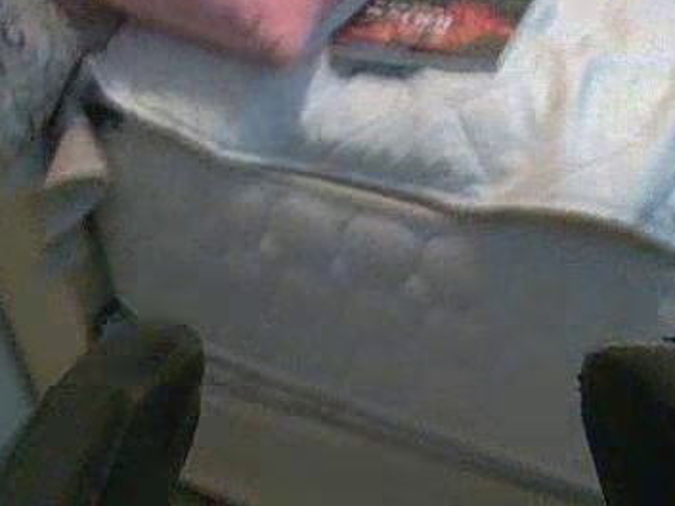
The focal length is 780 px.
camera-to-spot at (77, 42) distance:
0.715 m
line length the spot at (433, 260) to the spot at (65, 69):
0.378 m
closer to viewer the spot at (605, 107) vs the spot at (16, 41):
The spot at (605, 107)
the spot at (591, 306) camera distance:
0.568 m
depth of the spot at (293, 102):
0.645 m
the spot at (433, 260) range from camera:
0.614 m
